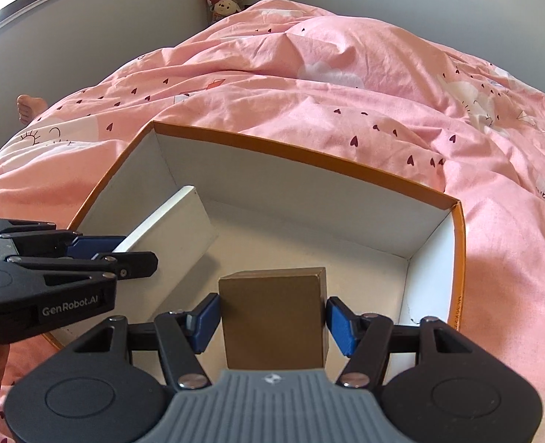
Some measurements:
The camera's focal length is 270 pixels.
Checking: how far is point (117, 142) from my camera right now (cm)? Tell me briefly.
The camera's distance to point (117, 142) comes out to 36.1 cm.

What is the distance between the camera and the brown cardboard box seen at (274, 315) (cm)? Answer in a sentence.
Looking through the camera, the brown cardboard box seen at (274, 315) is about 13.1 cm away.

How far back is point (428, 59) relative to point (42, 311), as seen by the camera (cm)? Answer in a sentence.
In this image, point (428, 59) is behind point (42, 311) by roughly 37.9 cm.

